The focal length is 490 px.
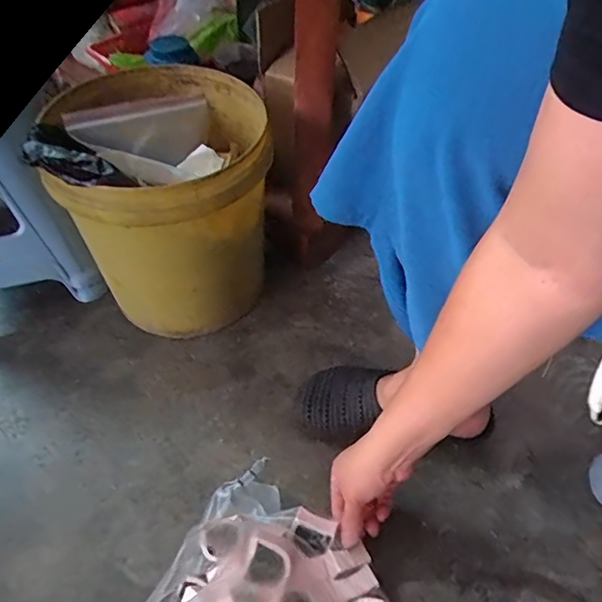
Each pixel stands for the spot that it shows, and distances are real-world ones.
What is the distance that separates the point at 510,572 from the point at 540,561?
1.57 inches

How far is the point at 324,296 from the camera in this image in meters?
0.795

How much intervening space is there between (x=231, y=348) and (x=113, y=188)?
0.304m

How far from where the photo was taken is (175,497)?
0.584 m

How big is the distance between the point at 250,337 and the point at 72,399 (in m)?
0.257

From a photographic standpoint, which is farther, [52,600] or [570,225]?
[52,600]

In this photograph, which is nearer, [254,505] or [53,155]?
[53,155]

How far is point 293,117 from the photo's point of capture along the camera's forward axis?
2.076ft

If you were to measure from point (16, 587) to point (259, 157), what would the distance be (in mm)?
540

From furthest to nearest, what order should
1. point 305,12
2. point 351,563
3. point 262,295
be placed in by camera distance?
1. point 262,295
2. point 305,12
3. point 351,563

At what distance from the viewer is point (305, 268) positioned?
2.590 feet

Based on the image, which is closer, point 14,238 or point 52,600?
point 52,600

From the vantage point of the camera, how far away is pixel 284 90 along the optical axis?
2.279 feet

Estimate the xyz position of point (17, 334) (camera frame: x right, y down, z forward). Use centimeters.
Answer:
(-41.8, 5.0, 71.7)

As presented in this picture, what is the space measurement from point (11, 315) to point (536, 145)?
73.0 cm

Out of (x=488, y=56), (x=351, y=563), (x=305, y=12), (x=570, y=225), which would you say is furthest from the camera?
(x=305, y=12)

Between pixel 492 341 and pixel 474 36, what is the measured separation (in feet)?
0.779

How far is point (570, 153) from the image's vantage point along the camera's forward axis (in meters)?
0.275

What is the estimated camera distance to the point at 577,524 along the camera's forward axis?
0.578m

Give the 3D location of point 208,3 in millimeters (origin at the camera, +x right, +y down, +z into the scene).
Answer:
(-173, -556, 907)

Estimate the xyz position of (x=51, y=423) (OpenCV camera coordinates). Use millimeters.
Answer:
(-326, 160, 635)

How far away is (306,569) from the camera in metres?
0.499

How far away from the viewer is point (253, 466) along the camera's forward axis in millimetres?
606
